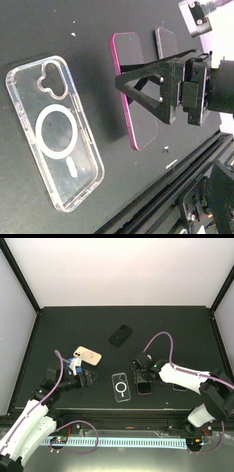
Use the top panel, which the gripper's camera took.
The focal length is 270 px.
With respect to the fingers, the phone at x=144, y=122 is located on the right.
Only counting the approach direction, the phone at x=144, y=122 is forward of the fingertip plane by 224 mm.
